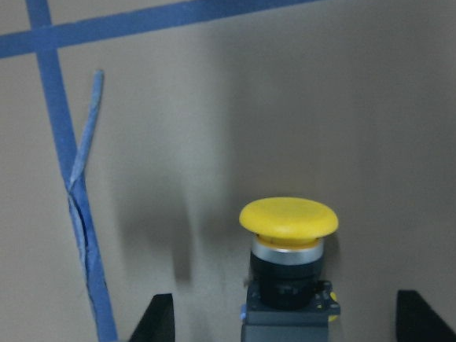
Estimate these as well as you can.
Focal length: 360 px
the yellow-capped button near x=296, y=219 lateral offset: right 4 millimetres
